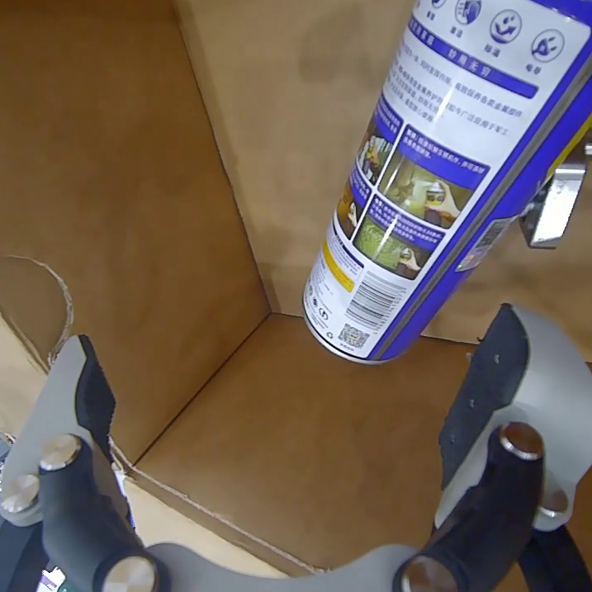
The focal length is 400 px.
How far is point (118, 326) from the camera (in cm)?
19.9
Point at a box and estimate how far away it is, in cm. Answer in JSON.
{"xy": [29, 144], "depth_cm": 15.4}
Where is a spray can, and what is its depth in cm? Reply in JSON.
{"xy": [483, 139], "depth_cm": 10.9}
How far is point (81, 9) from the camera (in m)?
0.159
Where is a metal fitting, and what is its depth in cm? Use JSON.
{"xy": [553, 200], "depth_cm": 14.5}
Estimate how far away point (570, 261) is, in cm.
17.4
